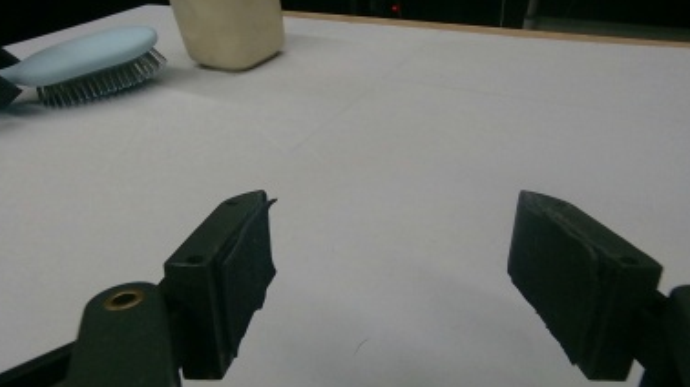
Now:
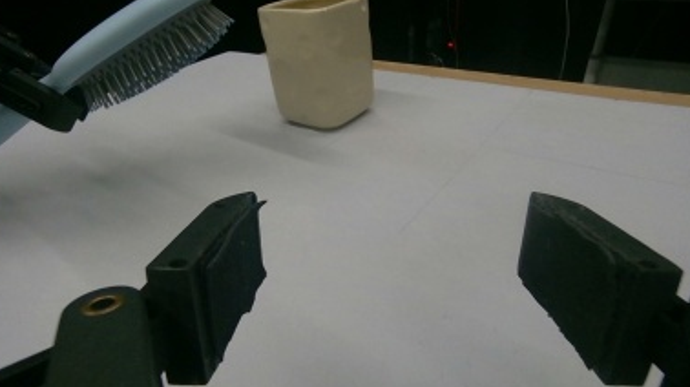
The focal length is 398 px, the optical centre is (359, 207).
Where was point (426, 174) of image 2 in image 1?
[326, 104]
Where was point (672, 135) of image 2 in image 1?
[557, 64]
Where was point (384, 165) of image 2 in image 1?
[287, 98]
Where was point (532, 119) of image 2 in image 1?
[435, 55]
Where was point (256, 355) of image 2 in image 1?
[137, 258]
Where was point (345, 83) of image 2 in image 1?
[250, 21]
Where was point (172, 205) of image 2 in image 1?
[69, 143]
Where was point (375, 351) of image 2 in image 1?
hidden
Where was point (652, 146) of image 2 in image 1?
[537, 73]
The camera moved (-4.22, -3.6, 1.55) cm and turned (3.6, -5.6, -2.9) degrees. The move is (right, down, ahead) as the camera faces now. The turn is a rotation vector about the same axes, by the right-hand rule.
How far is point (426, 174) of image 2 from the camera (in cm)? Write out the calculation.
Same point in image 1: (326, 104)
Lens distortion: small
With the camera's turn undone = (326, 104) rotated by (-3.6, 5.6, 2.9) degrees = (370, 130)
Parallax in x = 370 − 426 = -56 px
Pixels from centre = 370 − 359 = 11 px
Depth = (focal length × move right − pixels from centre × move ahead) ÷ parallax = (398 × (-4.22) − 11 × 1.55) ÷ (-56) = (-1679.56 − 17.05) ÷ (-56) = -1696.61 ÷ (-56) = 30.3 cm
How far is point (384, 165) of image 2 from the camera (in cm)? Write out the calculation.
Same point in image 1: (287, 98)
Lens distortion: small
With the camera's turn undone = (287, 98) rotated by (-3.6, 5.6, 2.9) degrees = (332, 123)
Parallax in x = 332 − 384 = -52 px
Pixels from centre = 332 − 359 = -27 px
Depth = (focal length × move right − pixels from centre × move ahead) ÷ parallax = (398 × (-4.22) − (-27) × 1.55) ÷ (-52) = (-1679.56 − (-41.85)) ÷ (-52) = -1637.71 ÷ (-52) = 31.5 cm
